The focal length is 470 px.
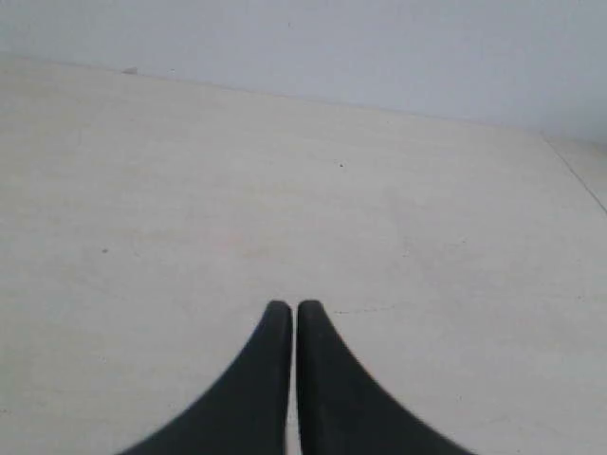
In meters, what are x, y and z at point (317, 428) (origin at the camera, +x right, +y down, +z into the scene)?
(0.002, 0.031, 0.066)

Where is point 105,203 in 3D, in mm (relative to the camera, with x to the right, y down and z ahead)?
(-173, -5, 413)

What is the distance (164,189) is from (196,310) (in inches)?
6.09

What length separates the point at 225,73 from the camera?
2.129 feet

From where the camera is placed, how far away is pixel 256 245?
0.40m

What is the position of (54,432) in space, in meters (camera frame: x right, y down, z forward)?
(-0.131, 0.119, 0.250)

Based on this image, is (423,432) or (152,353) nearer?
(423,432)

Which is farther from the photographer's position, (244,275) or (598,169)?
(598,169)

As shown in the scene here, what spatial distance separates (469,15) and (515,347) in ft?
1.40

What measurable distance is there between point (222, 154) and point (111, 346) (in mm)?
262

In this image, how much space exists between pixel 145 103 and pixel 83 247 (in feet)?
0.90

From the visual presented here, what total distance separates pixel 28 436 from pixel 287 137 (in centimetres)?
40.0

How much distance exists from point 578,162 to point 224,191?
48.0cm

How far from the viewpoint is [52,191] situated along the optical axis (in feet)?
1.37

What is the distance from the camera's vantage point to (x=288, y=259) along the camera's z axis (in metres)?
0.39

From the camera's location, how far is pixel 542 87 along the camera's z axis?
2.127 ft

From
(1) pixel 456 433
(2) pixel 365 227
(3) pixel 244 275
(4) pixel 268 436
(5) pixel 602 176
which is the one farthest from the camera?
(5) pixel 602 176

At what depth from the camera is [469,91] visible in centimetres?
65.4

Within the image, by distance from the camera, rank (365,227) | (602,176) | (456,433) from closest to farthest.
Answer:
1. (456,433)
2. (365,227)
3. (602,176)

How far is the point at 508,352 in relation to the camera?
34.2 centimetres

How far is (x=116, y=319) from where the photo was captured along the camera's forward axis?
12.39 inches

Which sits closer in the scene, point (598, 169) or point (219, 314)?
point (219, 314)

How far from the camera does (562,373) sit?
13.14 inches
